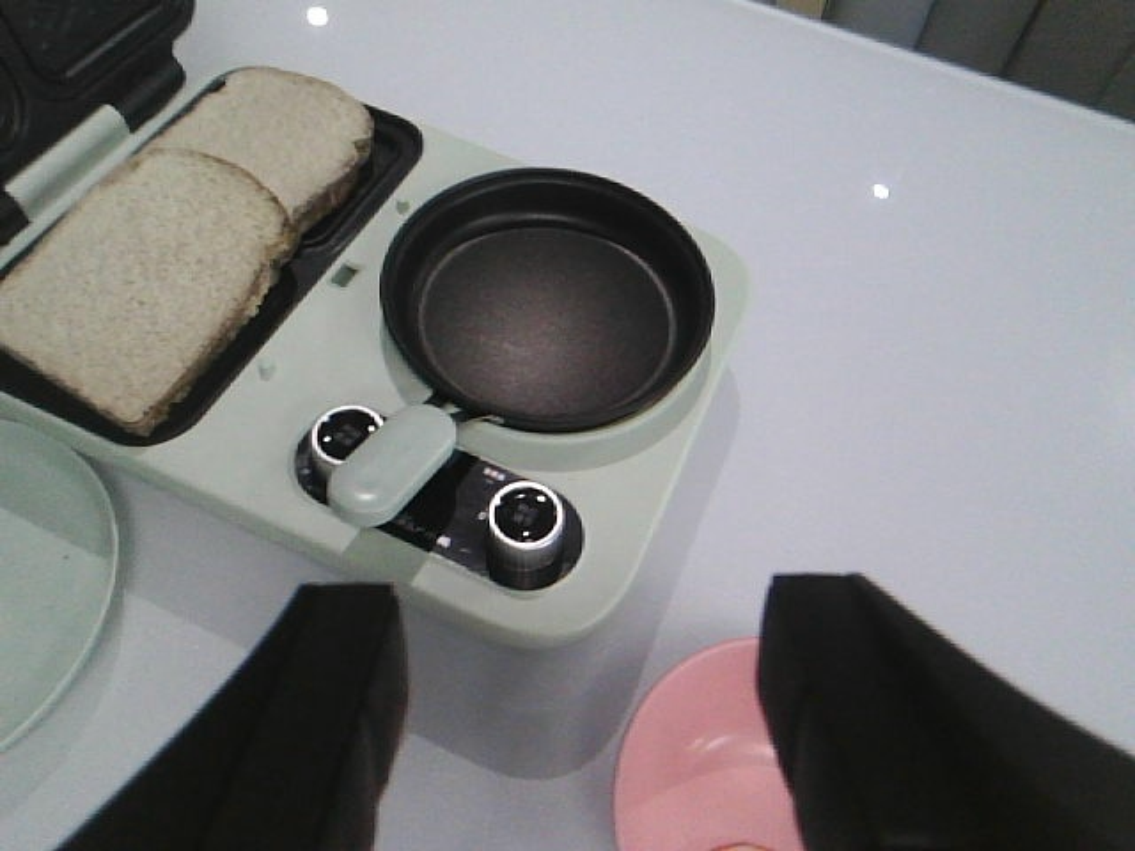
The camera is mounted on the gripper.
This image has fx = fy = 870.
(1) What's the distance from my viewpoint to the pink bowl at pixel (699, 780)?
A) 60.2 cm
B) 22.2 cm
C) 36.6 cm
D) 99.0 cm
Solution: C
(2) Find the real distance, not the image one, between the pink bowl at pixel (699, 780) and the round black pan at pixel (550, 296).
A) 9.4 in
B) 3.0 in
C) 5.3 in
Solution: A
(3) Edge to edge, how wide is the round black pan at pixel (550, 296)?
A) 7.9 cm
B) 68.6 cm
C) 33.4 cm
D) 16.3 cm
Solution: D
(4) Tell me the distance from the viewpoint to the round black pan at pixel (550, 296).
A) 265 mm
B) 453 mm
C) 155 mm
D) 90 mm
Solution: B
